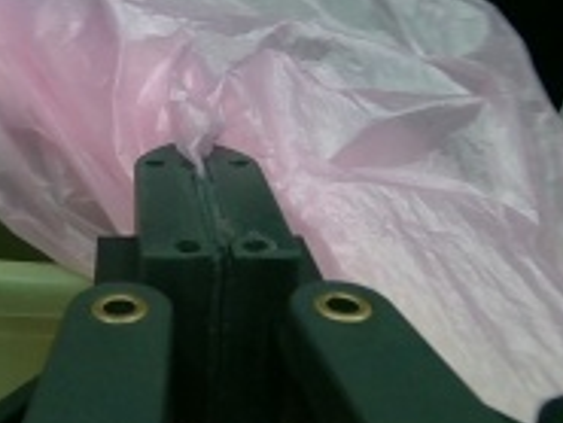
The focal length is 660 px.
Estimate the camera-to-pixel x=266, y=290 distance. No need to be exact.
around 8 cm
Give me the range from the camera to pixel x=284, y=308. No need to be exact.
around 7 cm
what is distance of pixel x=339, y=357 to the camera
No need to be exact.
around 7 cm
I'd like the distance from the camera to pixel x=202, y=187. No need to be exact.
around 10 cm
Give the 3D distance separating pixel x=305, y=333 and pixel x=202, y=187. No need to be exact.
around 4 cm
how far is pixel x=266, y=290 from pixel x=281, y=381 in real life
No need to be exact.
around 1 cm
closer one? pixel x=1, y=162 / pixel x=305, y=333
pixel x=305, y=333
